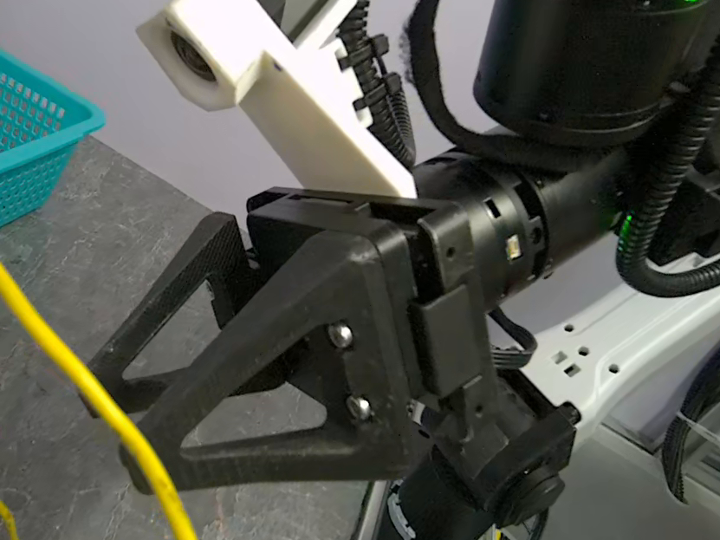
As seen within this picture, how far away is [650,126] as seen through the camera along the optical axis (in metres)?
0.208

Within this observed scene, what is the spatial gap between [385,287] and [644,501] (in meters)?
0.606

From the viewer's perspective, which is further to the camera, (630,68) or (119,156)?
(119,156)

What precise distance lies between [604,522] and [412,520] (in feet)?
0.787

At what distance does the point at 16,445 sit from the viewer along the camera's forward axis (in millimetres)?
345

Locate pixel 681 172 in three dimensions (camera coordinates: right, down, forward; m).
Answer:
(0.100, -0.030, 0.225)

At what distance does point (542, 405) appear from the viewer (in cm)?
40.6

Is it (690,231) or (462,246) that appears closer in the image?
(462,246)

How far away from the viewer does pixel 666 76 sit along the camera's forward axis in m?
0.194

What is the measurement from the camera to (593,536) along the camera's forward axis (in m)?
0.584

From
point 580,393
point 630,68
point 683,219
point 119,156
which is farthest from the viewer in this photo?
point 119,156

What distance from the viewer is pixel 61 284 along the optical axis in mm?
475

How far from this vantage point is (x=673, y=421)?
2.422ft

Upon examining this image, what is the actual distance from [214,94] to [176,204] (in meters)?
0.549

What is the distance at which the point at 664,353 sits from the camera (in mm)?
427

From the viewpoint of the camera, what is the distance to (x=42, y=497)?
330mm

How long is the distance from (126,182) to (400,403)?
58.3 centimetres

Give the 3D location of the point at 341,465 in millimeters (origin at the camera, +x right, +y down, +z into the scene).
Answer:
(-7, 51, 167)

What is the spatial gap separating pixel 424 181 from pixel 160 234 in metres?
0.468

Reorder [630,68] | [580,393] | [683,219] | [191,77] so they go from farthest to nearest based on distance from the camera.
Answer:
1. [580,393]
2. [683,219]
3. [630,68]
4. [191,77]

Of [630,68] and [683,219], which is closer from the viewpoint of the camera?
[630,68]

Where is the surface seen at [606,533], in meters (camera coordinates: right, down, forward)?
(0.208, 0.221, 0.596)

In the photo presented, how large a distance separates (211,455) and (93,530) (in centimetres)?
24.7
